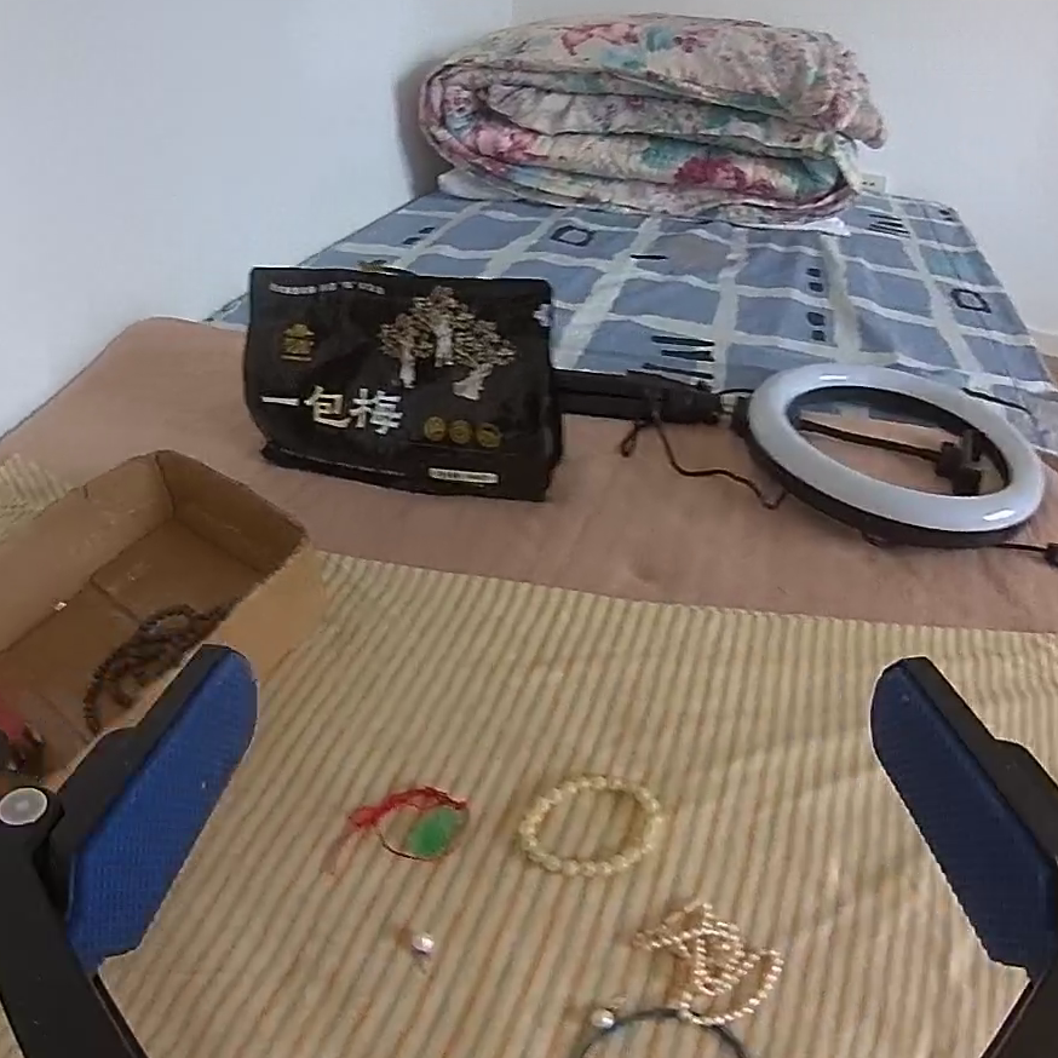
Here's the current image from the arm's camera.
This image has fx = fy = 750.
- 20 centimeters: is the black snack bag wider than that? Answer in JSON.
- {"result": false}
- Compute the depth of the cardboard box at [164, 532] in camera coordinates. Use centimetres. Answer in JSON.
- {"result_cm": 46.6}
